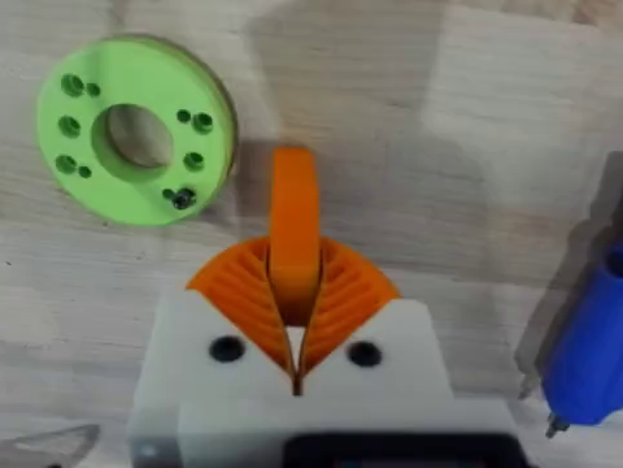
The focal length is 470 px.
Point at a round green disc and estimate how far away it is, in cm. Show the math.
Position in the image: (133, 70)
Endpoints: (38, 130), (235, 130)
Apparent span = 235 − 38 = 197 px
True span ≈ 9.0 cm
Depth = focal length × true span ÷ apparent span = 470 × 9.0 ÷ 197 = 21.5 cm
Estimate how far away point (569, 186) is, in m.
0.245
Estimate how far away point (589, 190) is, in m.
0.246
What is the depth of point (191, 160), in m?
0.226
